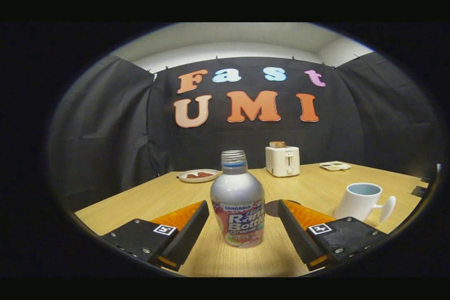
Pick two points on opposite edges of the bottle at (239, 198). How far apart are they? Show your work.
Physical span ≈ 6.3 cm
Opposite edges: (211, 200), (264, 197)
Span in pixels = √((264 - 211)² + (200 - 197)²) = 53 px
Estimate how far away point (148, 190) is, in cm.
46.3
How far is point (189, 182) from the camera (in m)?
0.589
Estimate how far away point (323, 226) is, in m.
0.068
